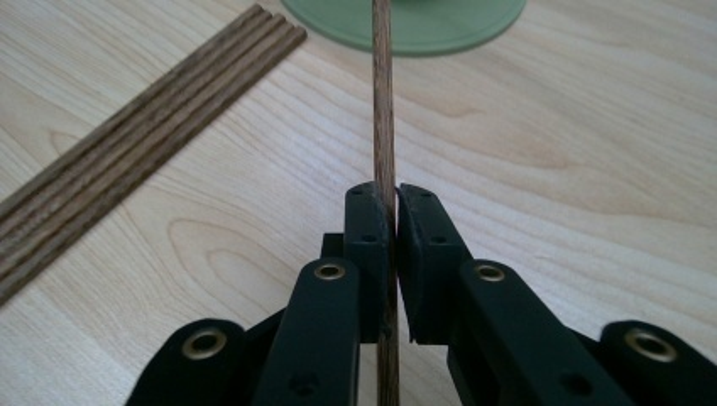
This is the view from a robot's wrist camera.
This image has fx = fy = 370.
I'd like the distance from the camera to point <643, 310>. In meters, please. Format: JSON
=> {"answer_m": 0.140}
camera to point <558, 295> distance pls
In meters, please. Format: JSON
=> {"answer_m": 0.142}
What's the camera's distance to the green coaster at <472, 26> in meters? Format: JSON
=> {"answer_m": 0.204}
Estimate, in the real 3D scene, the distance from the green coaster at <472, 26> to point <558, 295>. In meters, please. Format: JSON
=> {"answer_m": 0.149}
